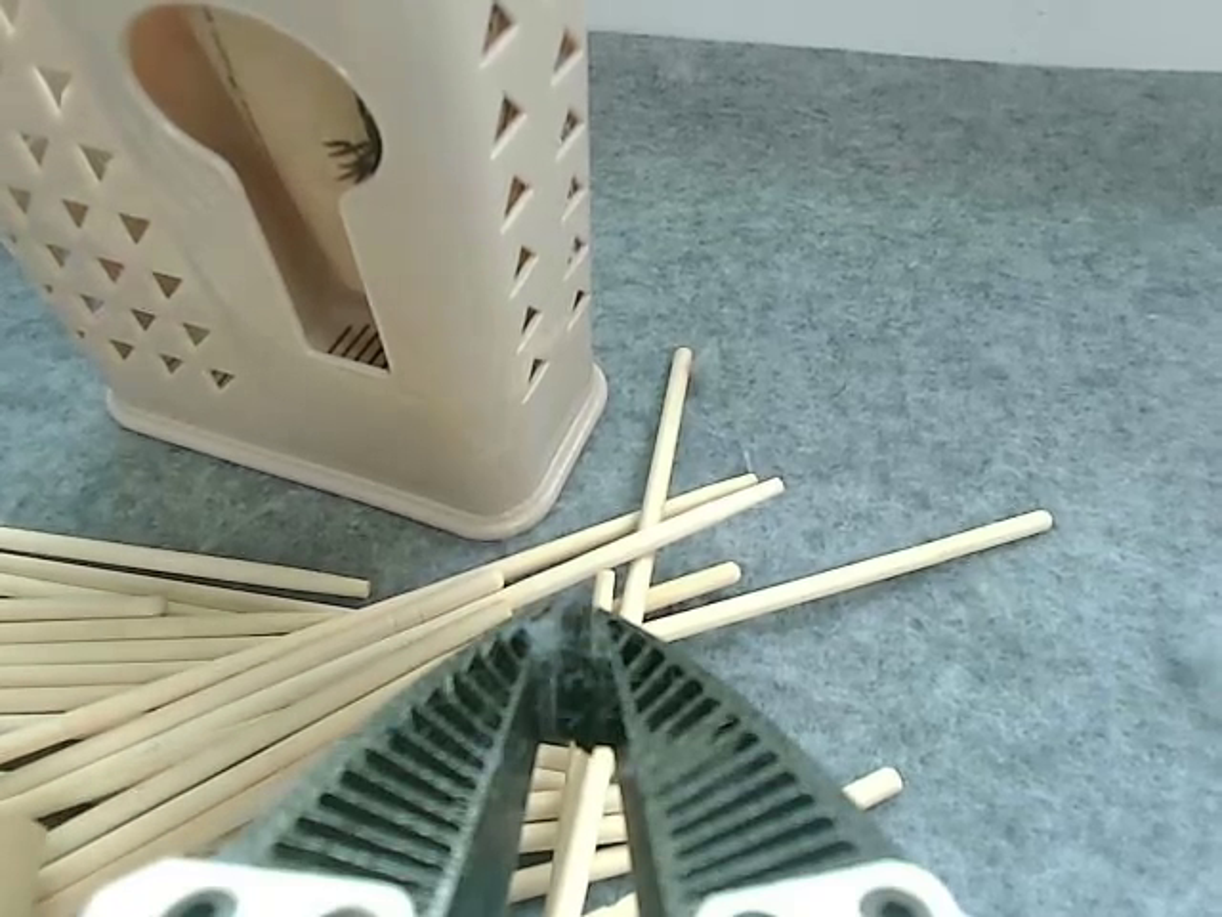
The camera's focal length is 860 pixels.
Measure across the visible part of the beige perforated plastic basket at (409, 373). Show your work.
True size ≈ 13.7 cm
Edge pixels: (25, 269), (589, 269)
Apparent size = 589 − 25 = 564 px
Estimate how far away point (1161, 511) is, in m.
0.235
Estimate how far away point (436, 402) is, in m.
0.193
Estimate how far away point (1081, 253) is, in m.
0.306
